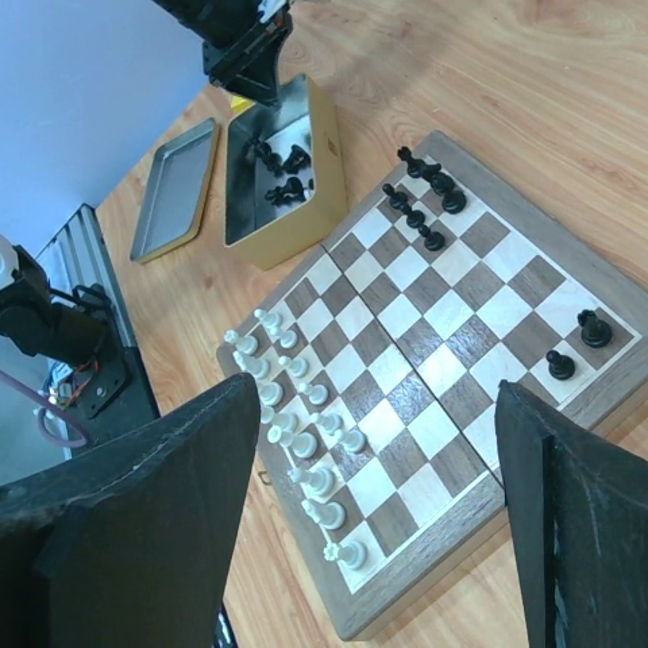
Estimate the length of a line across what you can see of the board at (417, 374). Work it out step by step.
True size ≈ 28.3 cm
Opposite edges: (281, 498), (570, 235)
Size in pixels = √((570 - 281)² + (498 - 235)²) = 391 px
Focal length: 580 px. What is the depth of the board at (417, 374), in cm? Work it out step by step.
Depth = focal length × true size / size in pixels = 580 × 28.3 / 391 = 42.0 cm
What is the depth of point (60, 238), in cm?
89.5
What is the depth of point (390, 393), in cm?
41.9
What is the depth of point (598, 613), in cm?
7.2
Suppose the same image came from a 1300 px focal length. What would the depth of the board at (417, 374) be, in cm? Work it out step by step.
Depth = focal length × true size / size in pixels = 1300 × 28.3 / 391 = 94.1 cm
